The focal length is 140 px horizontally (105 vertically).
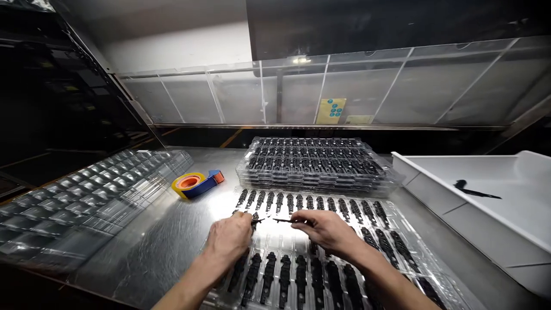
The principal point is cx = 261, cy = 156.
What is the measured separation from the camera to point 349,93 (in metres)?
0.49

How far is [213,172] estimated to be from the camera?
0.51m

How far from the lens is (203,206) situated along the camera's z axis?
1.438ft

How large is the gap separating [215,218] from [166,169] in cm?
31.7

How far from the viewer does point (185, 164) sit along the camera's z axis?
23.99 inches

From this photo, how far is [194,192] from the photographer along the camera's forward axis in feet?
1.50

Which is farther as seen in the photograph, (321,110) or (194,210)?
(321,110)

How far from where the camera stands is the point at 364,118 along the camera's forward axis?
0.56m

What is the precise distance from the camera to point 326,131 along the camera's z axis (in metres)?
0.92

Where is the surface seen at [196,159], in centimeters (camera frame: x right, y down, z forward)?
(-34.0, 2.2, 70.6)

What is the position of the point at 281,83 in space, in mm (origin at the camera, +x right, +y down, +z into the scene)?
(73, -365, 509)

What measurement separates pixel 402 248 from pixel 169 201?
0.71 meters

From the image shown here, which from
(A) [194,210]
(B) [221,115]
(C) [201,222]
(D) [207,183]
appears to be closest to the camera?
(C) [201,222]

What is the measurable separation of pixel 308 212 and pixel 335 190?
0.756 ft

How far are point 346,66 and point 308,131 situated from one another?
22.04 inches

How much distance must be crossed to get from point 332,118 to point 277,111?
0.24m

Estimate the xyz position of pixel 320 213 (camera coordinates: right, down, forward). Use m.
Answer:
(0.108, 0.138, 0.249)

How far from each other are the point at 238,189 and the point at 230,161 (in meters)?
0.22

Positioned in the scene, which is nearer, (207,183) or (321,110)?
(207,183)

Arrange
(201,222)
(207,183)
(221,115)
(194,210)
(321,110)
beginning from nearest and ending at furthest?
(201,222), (194,210), (207,183), (321,110), (221,115)

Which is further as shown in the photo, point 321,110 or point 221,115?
point 221,115

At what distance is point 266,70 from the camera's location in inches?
18.94

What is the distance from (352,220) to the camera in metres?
0.36
